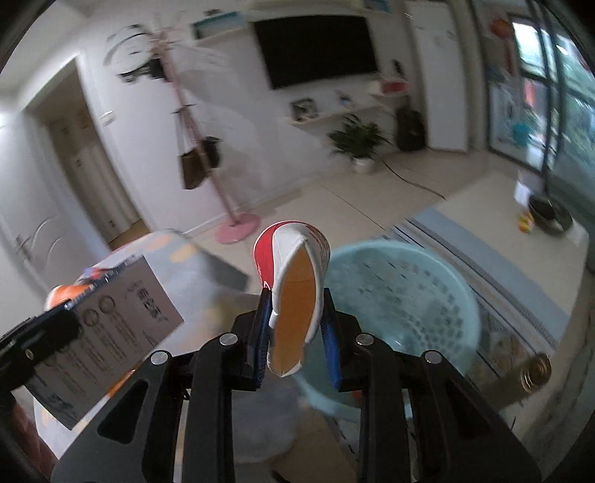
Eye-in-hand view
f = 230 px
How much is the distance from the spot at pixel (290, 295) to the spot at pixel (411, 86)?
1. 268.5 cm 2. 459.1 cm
1

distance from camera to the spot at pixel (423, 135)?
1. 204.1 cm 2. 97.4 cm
1

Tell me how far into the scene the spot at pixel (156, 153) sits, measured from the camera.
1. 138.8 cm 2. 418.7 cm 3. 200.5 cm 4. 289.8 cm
1

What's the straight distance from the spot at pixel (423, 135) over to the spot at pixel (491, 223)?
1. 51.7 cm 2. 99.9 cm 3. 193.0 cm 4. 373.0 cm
3

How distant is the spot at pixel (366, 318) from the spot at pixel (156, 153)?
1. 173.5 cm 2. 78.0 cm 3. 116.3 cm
1

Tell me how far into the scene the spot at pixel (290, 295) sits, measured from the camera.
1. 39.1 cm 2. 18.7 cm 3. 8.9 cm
3

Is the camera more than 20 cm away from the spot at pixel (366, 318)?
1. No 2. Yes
2

